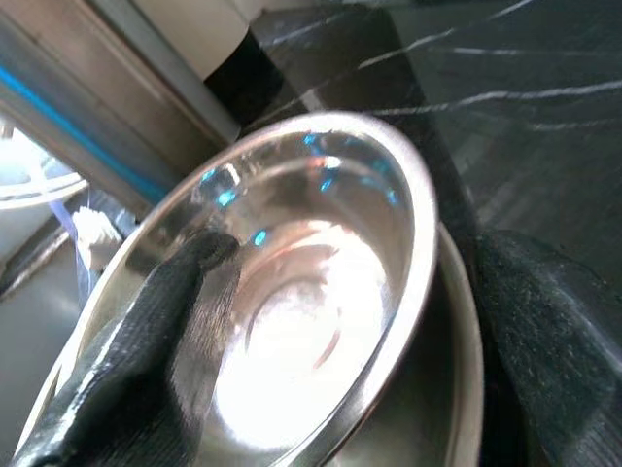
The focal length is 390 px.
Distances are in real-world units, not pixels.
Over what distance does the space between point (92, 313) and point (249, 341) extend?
65mm

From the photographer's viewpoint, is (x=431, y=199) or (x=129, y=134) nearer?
(x=431, y=199)

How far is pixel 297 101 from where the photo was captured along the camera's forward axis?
0.911ft

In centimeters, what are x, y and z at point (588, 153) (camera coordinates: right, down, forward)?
(10.1, -2.6, 14.0)

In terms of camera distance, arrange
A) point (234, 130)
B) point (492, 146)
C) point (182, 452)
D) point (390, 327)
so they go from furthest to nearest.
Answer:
1. point (234, 130)
2. point (492, 146)
3. point (390, 327)
4. point (182, 452)

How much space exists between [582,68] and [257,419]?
0.192 metres

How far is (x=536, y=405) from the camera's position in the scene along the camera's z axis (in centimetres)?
6.9

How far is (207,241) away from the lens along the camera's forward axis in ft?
0.285

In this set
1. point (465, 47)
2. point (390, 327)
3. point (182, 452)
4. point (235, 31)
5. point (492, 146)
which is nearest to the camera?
point (182, 452)

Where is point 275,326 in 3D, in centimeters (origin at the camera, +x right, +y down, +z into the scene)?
(-1.4, 4.1, 15.8)

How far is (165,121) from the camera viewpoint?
0.249m

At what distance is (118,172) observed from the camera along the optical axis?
0.821ft

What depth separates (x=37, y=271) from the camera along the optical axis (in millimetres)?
390

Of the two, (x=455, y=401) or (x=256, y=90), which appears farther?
(x=256, y=90)

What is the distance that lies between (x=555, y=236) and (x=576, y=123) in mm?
53

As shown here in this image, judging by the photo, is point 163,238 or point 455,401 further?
point 163,238

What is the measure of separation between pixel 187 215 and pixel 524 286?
0.501 ft

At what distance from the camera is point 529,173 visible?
0.147 m

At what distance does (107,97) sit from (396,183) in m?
0.192

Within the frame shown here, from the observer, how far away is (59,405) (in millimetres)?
54

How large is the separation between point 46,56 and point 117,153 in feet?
0.199

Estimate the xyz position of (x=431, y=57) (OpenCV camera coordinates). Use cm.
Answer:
(7.0, -9.6, 22.4)

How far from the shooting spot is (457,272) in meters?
0.113
